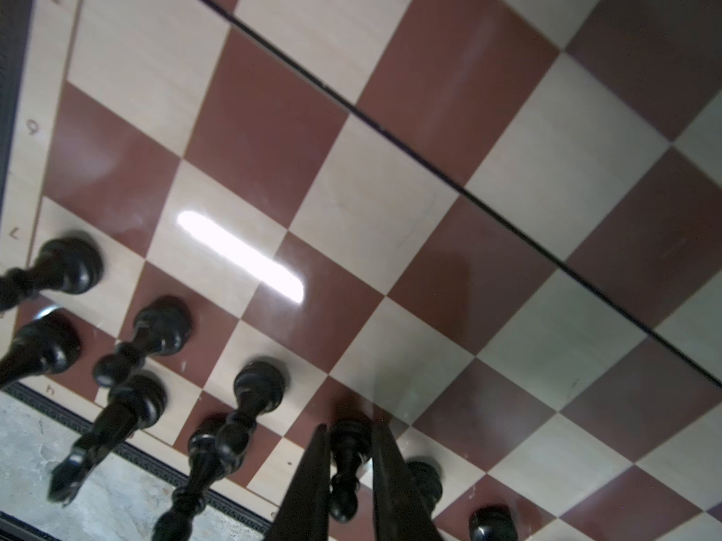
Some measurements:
How far off is the black pawn located at (346, 469) from whoever took this picture? No need to be exact.
9 cm, roughly.
Report the depth value at the spot at (475, 185). No need to be exact.
7 cm.
Tell me the distance between the camera and the spot at (248, 492). No need to be exact.
Its depth is about 12 cm.
Quick one: depth of the spot at (437, 195)? No need to be exact.
7 cm.
Compute the depth of the spot at (396, 21) in camera coordinates. No need to be exact.
The depth is 6 cm.
depth of the spot at (19, 117)
No need to be exact.
7 cm or so.
